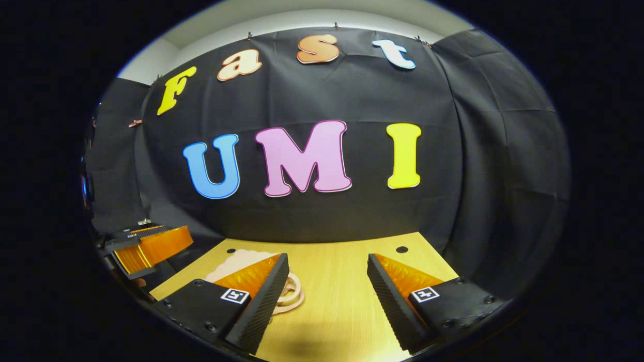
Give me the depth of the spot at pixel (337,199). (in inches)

26.8 inches

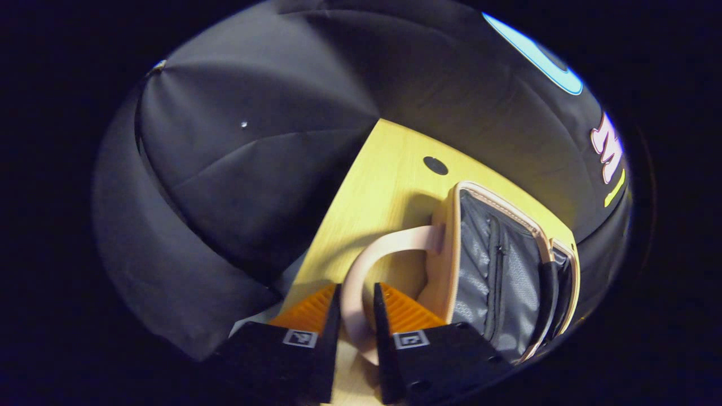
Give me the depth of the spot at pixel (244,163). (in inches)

11.4 inches

